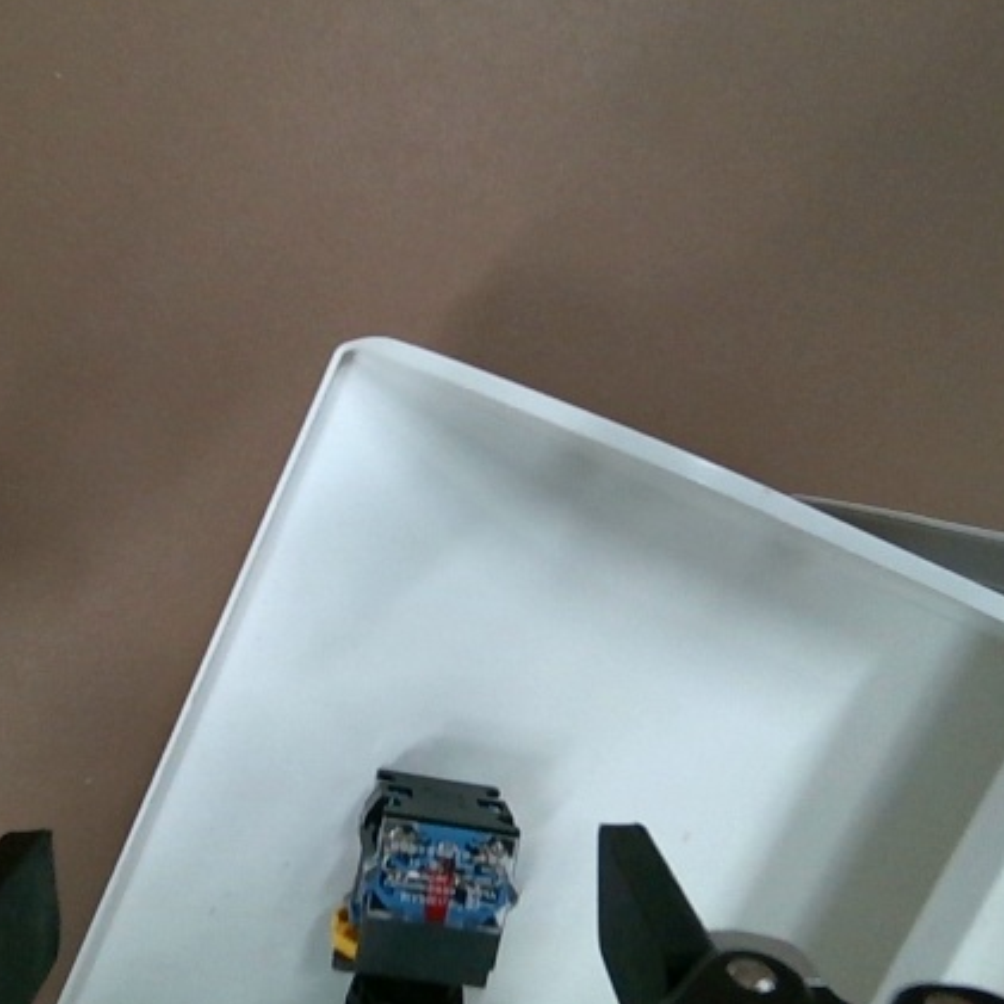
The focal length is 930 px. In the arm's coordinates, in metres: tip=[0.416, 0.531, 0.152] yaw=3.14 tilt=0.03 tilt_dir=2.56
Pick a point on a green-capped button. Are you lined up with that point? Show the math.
Green-capped button: pixel (437, 888)
Spot straight below the gripper: (334, 701)
Error right in the picture ~ 0.025 m
Error up in the picture ~ -0.043 m
Picture right, in the arm's axes = (cos(yaw), sin(yaw)) = (cos(3.14), sin(3.14)) = (-1.000, 0.002)
Picture up, in the arm's axes = (-sin(yaw), cos(yaw)) = (-0.002, -1.000)
Move = error right * picture right + error up * picture up = 0.025 * (-1.000, 0.002) + (-0.043) * (-0.002, -1.000) = (-0.025, 0.043) m
New position = tip + move = (0.416, 0.531) + (-0.025, 0.043) = (0.391, 0.574) m
Distance to move = sqrt((-0.025)**2 + 0.043**2) = 0.050 m
Lined up (within 0.02 m)? 0.050 >= 0.02, so no
